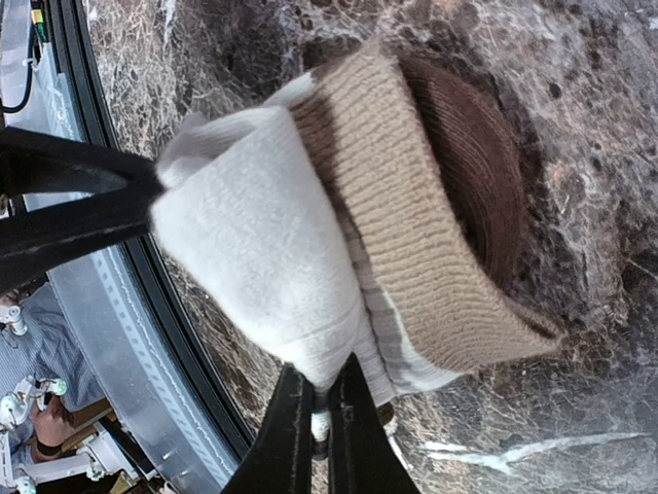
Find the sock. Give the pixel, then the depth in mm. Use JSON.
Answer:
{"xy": [308, 257], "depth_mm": 64}

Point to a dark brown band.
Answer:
(475,170)

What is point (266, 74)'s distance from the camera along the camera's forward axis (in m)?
0.090

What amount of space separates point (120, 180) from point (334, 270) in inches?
2.04

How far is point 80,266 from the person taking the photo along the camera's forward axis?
28.2 cm

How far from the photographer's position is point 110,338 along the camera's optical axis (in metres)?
0.295

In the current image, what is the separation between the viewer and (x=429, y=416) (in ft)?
0.320

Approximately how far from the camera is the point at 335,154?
64 mm

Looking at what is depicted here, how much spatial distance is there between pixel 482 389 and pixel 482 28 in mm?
87

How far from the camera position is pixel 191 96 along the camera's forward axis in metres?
0.112

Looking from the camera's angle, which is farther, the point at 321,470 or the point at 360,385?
the point at 321,470

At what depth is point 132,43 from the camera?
12.5 cm

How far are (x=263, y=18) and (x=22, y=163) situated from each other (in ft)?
0.252

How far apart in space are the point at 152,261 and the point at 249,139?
0.144 m

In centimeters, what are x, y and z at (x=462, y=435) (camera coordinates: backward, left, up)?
(-9.2, -4.4, -5.8)

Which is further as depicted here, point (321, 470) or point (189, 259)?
point (321, 470)

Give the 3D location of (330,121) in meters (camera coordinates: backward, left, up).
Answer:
(-0.062, -0.002, 0.023)

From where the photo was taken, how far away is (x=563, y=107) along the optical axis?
2.03 inches
